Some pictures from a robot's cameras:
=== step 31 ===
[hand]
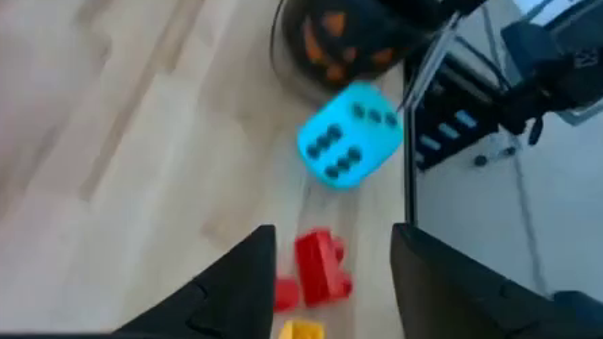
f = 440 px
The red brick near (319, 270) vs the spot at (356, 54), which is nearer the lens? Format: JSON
{"answer": "red brick near (319, 270)"}

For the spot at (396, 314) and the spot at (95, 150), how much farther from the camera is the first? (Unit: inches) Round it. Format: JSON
{"answer_in": 4}

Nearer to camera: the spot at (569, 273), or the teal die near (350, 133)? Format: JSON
{"answer": "teal die near (350, 133)"}

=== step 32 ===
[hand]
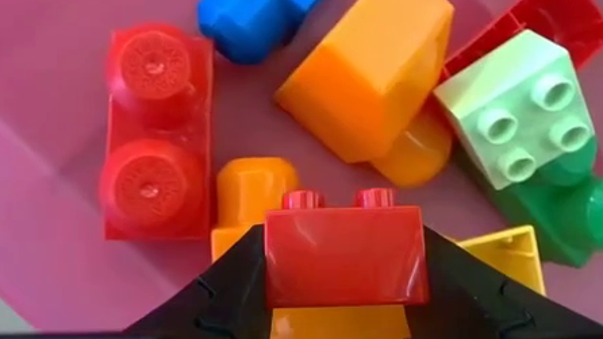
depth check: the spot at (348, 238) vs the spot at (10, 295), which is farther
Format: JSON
{"answer": "spot at (10, 295)"}

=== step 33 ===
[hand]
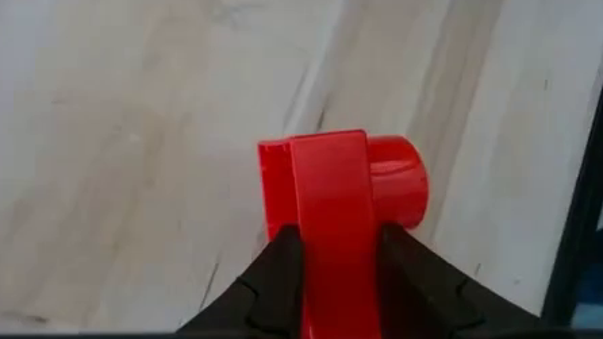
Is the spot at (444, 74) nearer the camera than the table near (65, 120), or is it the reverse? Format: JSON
{"answer": "table near (65, 120)"}

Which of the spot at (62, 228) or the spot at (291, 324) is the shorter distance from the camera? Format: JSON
{"answer": "spot at (291, 324)"}

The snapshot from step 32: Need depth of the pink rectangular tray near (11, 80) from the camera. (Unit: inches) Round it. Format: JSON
{"answer_in": 6}

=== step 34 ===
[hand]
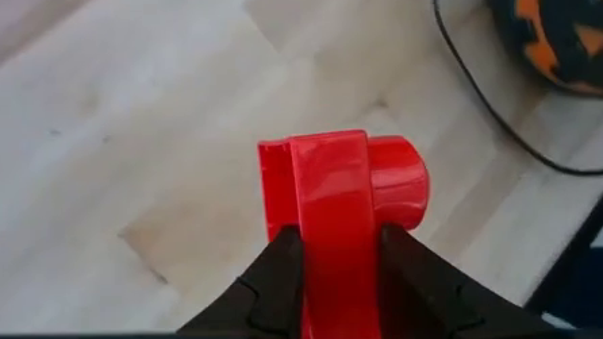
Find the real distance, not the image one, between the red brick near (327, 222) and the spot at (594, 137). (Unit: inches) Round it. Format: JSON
{"answer_in": 13}

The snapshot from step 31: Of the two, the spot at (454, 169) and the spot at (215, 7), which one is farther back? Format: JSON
{"answer": "spot at (454, 169)"}

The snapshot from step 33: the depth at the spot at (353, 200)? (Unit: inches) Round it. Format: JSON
{"answer_in": 4}

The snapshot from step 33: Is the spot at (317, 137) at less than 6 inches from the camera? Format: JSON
{"answer": true}

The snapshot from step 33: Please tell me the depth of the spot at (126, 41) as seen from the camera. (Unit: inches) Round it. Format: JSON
{"answer_in": 6}

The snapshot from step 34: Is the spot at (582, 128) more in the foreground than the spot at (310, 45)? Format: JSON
{"answer": false}

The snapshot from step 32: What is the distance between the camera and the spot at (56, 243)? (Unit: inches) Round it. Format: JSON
{"answer_in": 6}

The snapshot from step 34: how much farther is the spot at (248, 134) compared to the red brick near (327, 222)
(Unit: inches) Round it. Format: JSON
{"answer_in": 5}

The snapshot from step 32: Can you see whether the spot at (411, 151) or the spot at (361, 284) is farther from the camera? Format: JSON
{"answer": "spot at (411, 151)"}

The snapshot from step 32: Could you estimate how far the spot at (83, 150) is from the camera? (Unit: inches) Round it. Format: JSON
{"answer_in": 6}

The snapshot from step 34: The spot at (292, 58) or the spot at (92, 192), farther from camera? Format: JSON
{"answer": "spot at (292, 58)"}

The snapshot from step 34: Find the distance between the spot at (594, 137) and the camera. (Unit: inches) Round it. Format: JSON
{"answer_in": 13}

